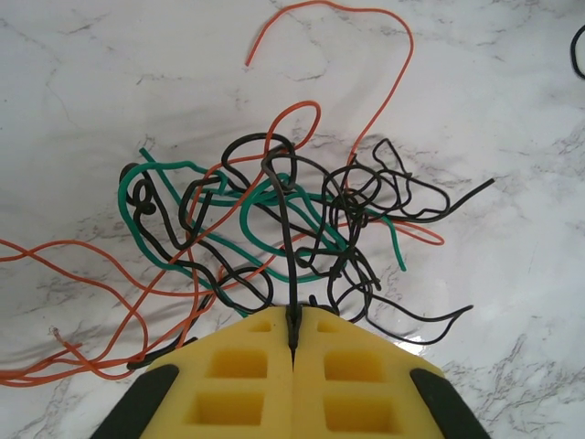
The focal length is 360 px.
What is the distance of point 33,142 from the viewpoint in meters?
0.18

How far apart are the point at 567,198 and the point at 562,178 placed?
1.5 centimetres

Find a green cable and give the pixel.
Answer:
(122,194)

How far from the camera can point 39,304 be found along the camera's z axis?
0.565 feet

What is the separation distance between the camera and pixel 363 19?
0.750ft

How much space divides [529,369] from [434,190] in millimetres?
135

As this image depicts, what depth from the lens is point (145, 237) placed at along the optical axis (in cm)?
18.3

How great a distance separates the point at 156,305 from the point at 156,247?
30 millimetres

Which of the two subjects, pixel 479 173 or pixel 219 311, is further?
pixel 479 173

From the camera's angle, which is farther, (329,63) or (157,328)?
(329,63)

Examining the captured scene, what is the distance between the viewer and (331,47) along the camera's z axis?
0.727 feet

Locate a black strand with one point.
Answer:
(290, 265)

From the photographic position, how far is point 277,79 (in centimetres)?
21.1

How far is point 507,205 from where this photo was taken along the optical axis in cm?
24.2

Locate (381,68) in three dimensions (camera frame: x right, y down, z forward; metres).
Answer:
(0.059, -0.097, 0.228)

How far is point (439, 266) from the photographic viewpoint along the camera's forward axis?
8.88 inches

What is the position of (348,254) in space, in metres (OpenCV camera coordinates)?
(0.034, 0.021, 0.207)

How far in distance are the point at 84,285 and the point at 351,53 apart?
8.01 inches
